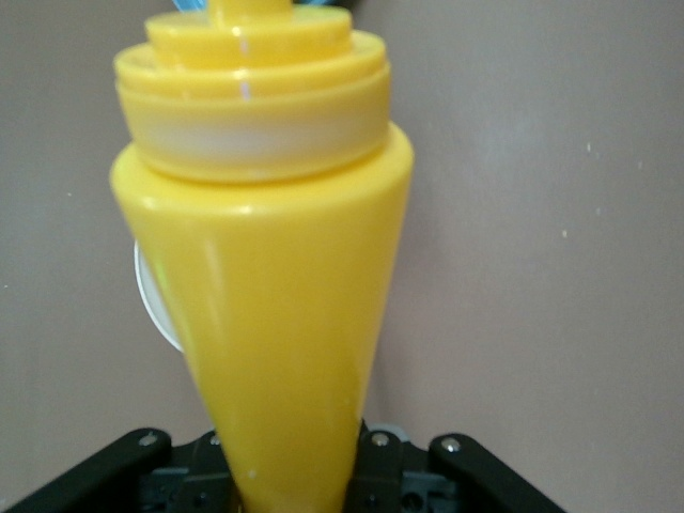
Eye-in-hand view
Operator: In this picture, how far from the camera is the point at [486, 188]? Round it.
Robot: about 28 centimeters
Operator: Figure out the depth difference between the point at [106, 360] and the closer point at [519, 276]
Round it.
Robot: about 8 centimeters
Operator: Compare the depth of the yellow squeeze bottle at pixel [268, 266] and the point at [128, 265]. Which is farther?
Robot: the point at [128, 265]
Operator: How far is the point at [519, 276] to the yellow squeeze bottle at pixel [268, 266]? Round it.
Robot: about 23 centimeters
